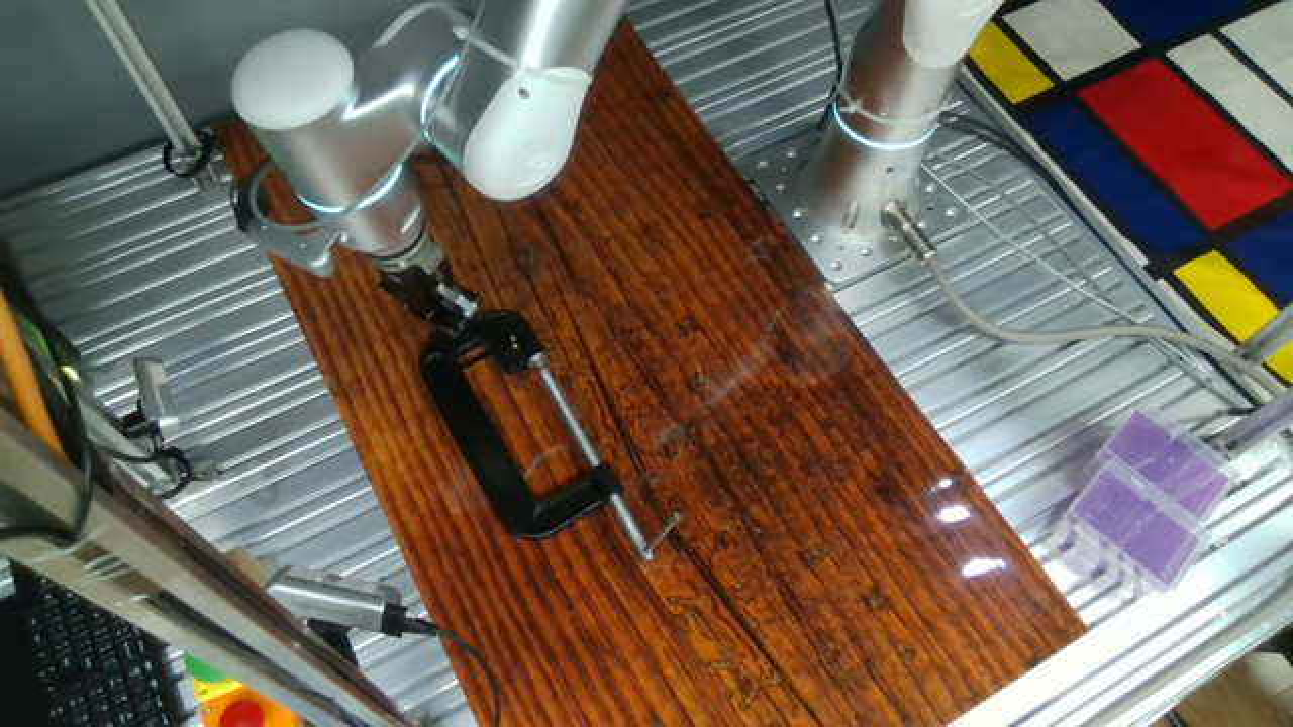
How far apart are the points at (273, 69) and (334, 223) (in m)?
0.177
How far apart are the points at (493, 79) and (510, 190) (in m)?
0.088
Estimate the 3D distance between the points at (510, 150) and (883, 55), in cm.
47.1
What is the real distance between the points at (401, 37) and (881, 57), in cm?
51.0
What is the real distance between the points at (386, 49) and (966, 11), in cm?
55.5
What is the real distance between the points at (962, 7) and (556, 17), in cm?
44.8
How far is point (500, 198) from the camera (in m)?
0.753
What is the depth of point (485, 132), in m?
0.708
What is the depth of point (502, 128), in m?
0.704
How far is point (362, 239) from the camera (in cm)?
84.7
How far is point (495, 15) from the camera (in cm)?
69.2
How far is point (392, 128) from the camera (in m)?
0.749
